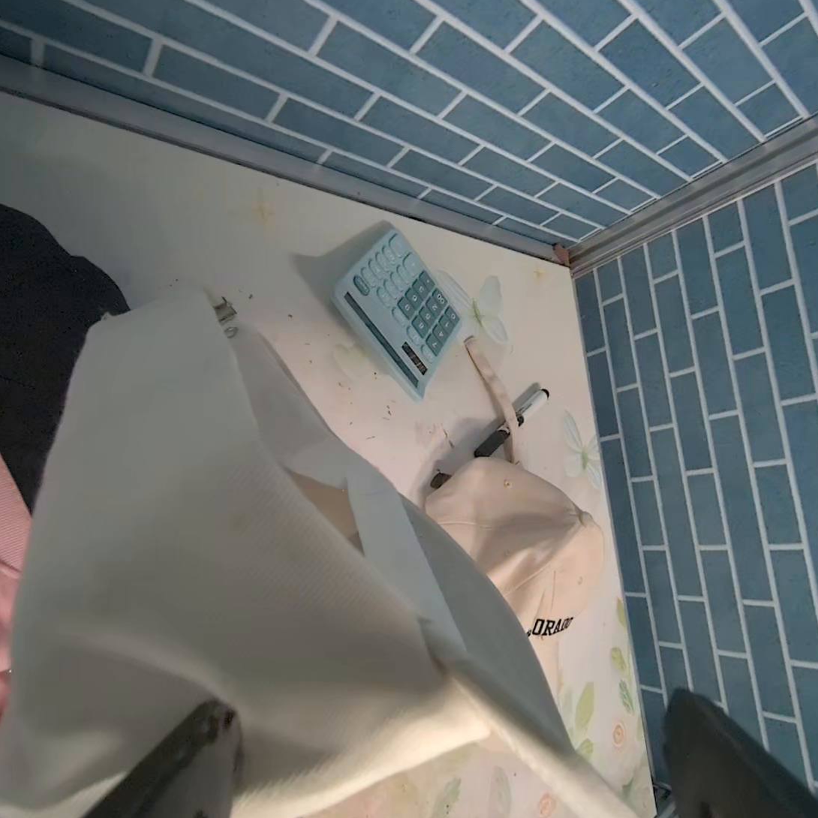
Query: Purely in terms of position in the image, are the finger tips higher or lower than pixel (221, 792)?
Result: In the image, the finger tips appear higher than pixel (221, 792).
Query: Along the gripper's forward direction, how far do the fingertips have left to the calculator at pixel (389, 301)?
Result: Around 409 millimetres to go.
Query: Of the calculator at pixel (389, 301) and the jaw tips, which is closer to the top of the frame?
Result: The calculator at pixel (389, 301) is nearer the top of the frame than the jaw tips.
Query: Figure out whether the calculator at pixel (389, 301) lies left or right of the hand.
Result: Left, as far as I can tell.
